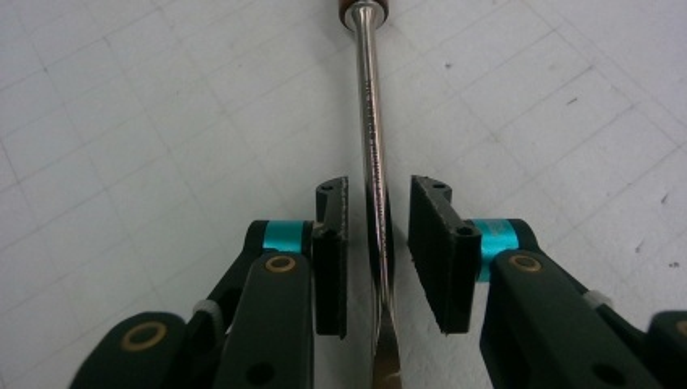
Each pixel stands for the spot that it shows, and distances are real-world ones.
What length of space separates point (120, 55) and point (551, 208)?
6.49 inches

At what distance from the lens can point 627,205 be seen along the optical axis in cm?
11.3

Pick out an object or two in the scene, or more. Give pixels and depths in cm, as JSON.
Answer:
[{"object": "shaft", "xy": [368, 98], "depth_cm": 10.7}]

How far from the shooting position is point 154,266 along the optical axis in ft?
0.366

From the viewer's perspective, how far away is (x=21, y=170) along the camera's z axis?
0.400 feet

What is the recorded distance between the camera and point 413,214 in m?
0.091

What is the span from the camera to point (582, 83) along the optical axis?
0.126m

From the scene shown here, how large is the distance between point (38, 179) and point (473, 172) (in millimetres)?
149

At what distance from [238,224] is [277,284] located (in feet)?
0.192

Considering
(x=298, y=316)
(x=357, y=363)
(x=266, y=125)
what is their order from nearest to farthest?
(x=298, y=316) < (x=357, y=363) < (x=266, y=125)

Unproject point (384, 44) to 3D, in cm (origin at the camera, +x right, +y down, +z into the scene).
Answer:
(1.6, -5.6, 13.3)

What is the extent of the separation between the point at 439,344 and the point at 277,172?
0.242 feet

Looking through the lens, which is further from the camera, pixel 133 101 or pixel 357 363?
pixel 133 101

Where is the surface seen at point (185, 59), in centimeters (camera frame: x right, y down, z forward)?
(-6.0, -5.1, 13.3)

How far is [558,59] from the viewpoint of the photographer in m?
0.129

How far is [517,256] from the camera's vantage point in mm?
66

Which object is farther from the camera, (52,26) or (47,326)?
(52,26)

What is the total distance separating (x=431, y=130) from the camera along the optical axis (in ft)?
0.401
